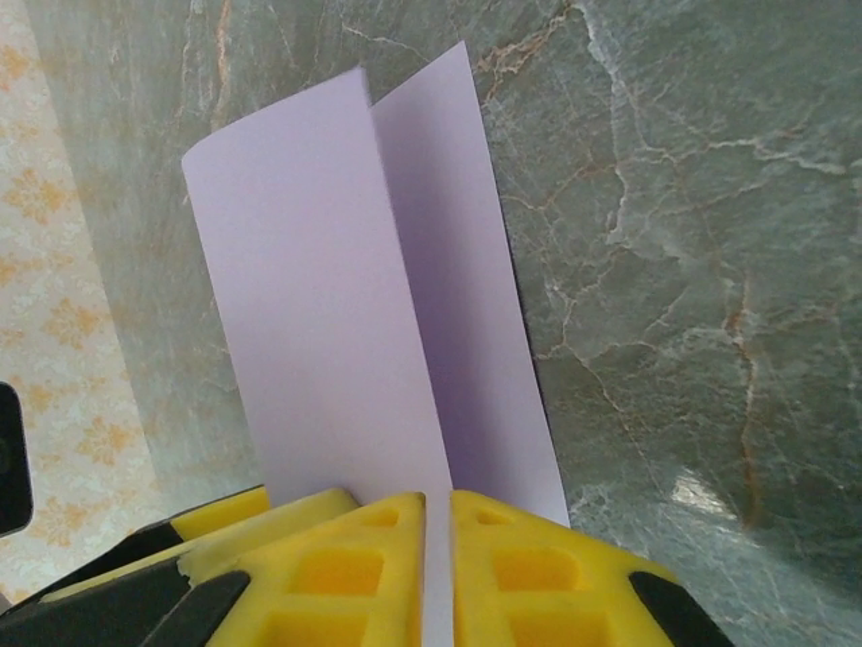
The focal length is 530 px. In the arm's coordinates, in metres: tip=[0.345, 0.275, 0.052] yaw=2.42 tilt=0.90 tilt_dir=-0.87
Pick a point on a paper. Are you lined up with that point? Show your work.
Paper: pixel (501, 454)
Where the gripper would land if lowered vertically: (554, 452)
Offset right in the picture ≈ -0.014 m
Offset up in the picture ≈ -0.008 m
Picture right, in the arm's axes = (cos(yaw), sin(yaw)) = (cos(2.42), sin(2.42)) = (-0.751, 0.661)
Picture up, in the arm's axes = (-sin(yaw), cos(yaw)) = (-0.661, -0.751)
Move = offset right × picture right + offset up × picture up = -0.014 × (-0.751, 0.661) + (-0.008) × (-0.661, -0.751) = (0.016, -0.003) m
Goal = tip + move = (0.345, 0.275) + (0.016, -0.003) = (0.361, 0.272) m
Length of the move = √(0.016² + (-0.003)²) = 0.016 m
Lined up (within 0.02 m)? 0.016 < 0.02, so yes
